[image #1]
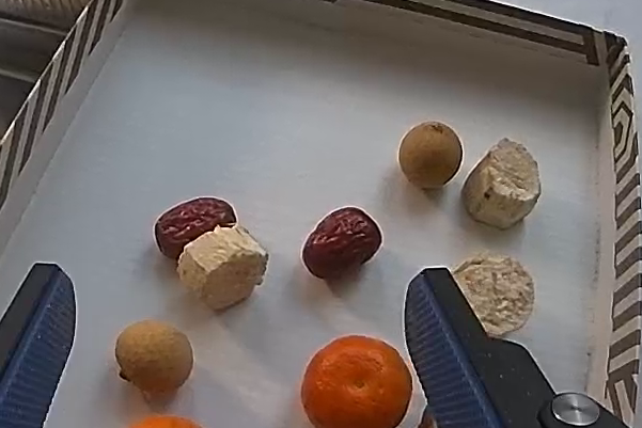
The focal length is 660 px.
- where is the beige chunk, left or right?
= left
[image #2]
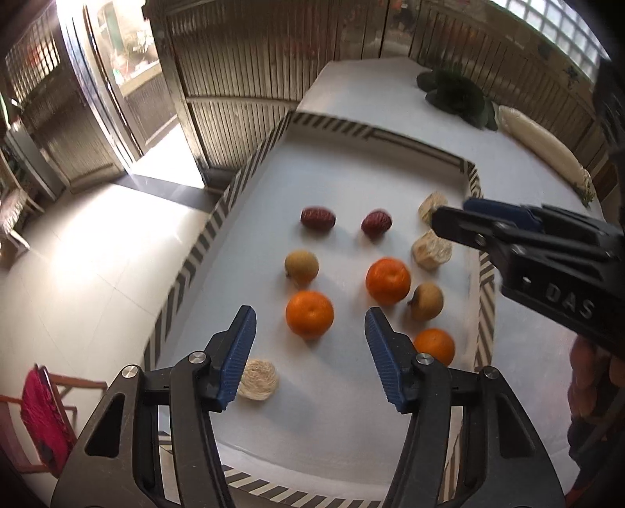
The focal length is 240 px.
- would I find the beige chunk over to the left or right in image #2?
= right
